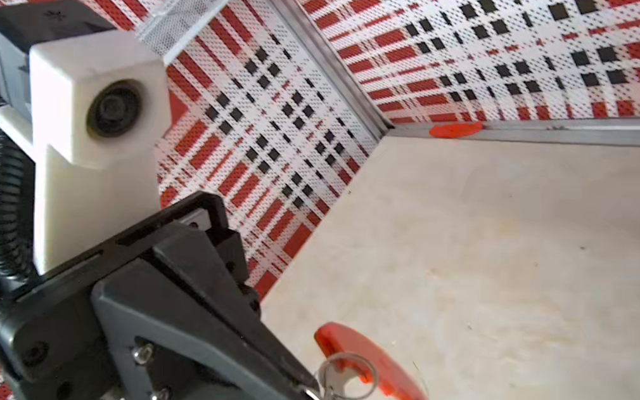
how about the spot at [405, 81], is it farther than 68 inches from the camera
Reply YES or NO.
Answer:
NO.
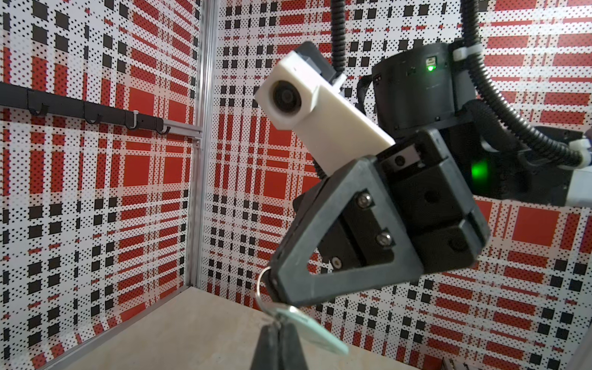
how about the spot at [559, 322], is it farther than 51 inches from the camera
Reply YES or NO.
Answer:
NO.
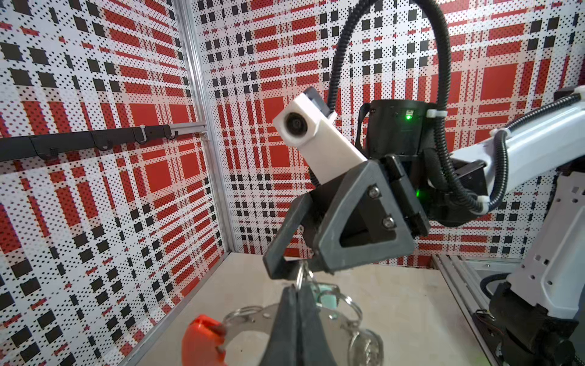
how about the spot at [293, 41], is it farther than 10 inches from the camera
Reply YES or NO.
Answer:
YES.
